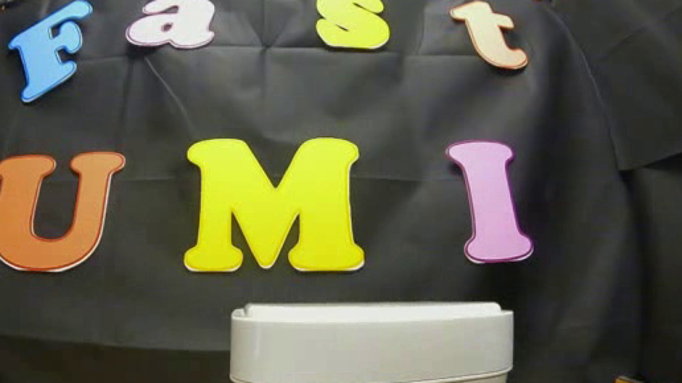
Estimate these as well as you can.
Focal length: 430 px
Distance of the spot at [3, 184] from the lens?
726 mm
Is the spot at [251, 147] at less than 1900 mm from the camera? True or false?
true
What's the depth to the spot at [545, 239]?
896 mm
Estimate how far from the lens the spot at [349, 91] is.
958 mm
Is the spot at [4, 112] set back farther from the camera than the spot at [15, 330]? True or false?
true
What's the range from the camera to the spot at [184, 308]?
719 mm
